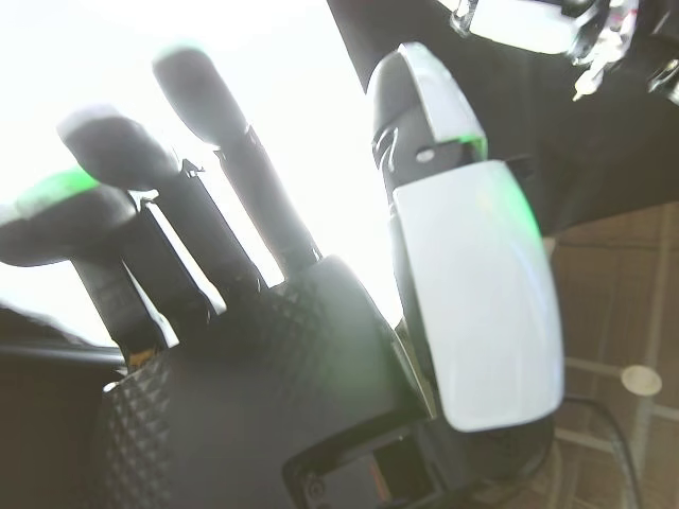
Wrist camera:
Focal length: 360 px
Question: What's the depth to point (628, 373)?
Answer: 65.1 inches

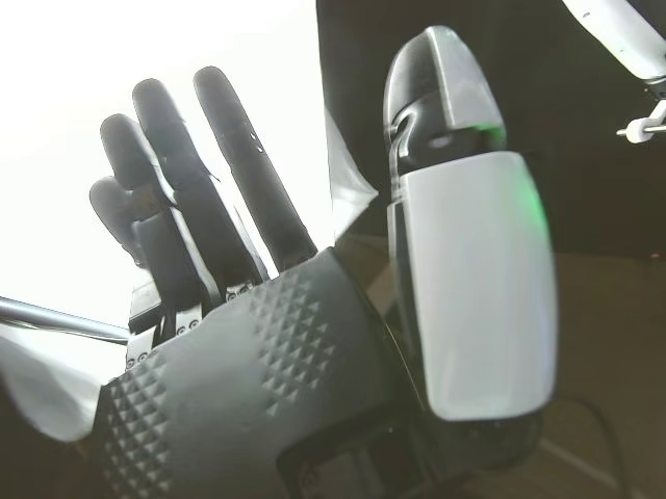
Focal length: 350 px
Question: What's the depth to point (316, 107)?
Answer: 20.9 inches

